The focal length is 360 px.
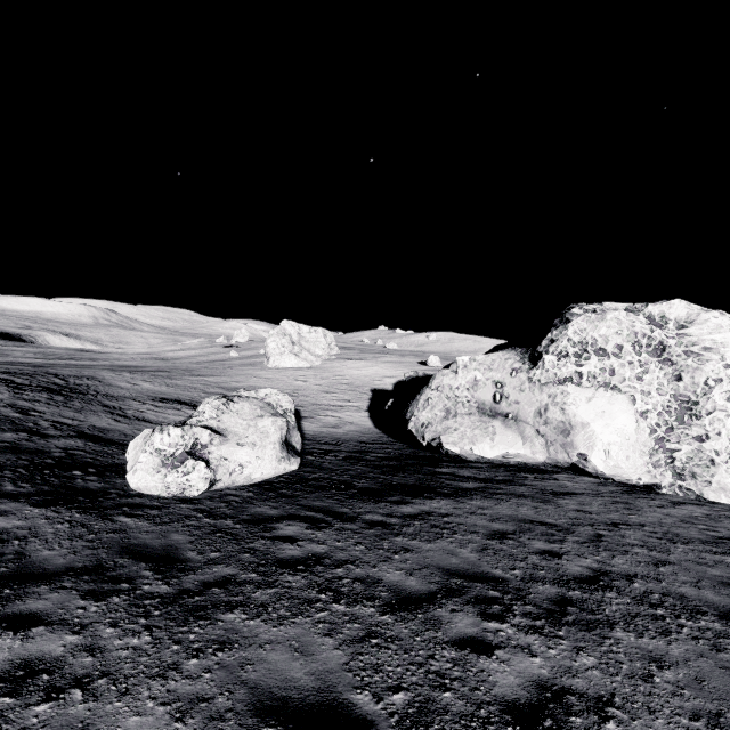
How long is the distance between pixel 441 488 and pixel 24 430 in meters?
15.8

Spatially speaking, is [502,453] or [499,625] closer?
[499,625]

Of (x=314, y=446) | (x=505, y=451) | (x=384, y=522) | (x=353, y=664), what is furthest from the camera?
(x=314, y=446)

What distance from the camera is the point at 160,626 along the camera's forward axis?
4699 mm

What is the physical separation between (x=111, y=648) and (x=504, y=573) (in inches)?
253

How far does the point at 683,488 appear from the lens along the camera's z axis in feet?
43.9

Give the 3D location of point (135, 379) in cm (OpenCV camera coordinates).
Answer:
(-2304, 143, 3659)

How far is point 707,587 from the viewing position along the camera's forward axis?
286 inches

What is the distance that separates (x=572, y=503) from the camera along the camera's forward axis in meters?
12.1

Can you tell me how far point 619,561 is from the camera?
8.09 meters

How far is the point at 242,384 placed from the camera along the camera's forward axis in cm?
4094

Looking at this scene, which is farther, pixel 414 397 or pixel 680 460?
pixel 414 397

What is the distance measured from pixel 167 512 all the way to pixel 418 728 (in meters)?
6.85

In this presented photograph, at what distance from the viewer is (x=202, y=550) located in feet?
22.4

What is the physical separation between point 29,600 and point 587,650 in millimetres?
7707

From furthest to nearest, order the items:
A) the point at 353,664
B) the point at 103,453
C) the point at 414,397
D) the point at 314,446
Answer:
1. the point at 414,397
2. the point at 314,446
3. the point at 103,453
4. the point at 353,664

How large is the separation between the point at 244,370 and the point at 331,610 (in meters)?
50.0

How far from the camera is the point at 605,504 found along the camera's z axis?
40.0ft

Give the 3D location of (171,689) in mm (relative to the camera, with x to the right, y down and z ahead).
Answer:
(-2030, 3407, 3832)

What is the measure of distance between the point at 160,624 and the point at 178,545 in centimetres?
231

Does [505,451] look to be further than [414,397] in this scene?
No

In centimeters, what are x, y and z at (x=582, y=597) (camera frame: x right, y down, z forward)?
(390, 416, 654)

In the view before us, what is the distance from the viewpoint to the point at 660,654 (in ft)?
17.1
